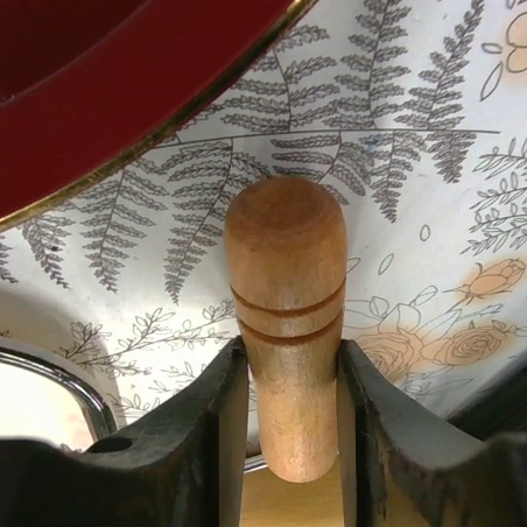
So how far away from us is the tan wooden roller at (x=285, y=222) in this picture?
10.7 centimetres

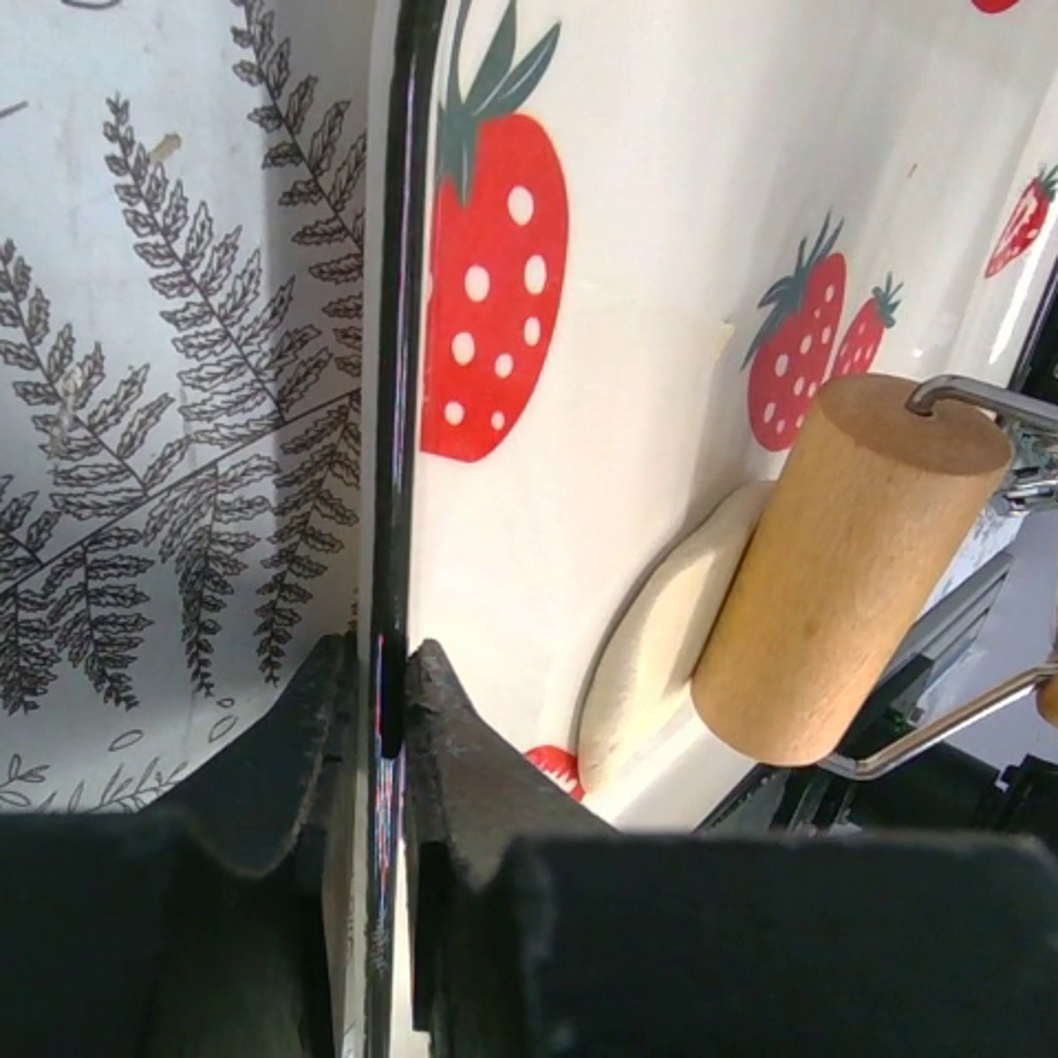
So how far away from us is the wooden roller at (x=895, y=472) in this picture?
19.2 centimetres

